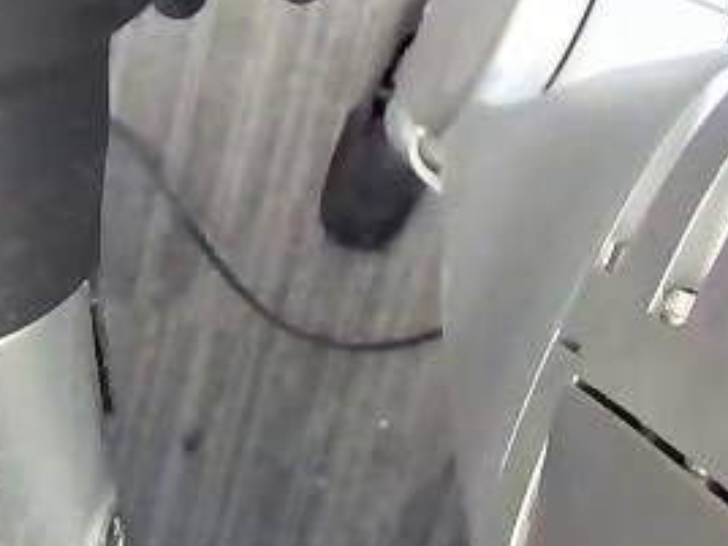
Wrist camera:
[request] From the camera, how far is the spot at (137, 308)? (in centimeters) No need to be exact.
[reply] 60
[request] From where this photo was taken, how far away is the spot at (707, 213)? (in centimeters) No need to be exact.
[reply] 13
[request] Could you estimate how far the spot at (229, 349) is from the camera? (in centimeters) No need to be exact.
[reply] 61
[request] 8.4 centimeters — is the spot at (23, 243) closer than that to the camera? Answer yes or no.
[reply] Yes.
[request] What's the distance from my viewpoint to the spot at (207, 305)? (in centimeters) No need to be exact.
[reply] 60
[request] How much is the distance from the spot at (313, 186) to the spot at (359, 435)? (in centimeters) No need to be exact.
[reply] 19
